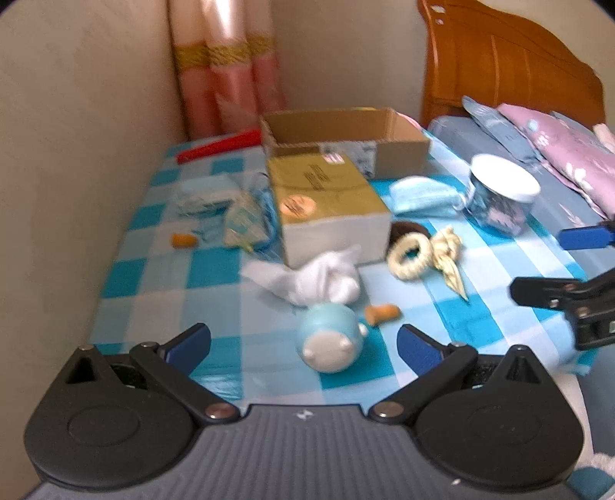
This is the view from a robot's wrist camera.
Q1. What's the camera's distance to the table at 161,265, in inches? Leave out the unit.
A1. 11.2

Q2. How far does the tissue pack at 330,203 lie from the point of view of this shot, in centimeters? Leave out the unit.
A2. 24.4

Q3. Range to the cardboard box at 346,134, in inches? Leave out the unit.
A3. 18.2

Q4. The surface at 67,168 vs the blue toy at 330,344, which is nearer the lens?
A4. blue toy at 330,344

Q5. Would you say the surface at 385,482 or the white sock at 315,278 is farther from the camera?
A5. white sock at 315,278

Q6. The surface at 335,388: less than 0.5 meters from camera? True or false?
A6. True

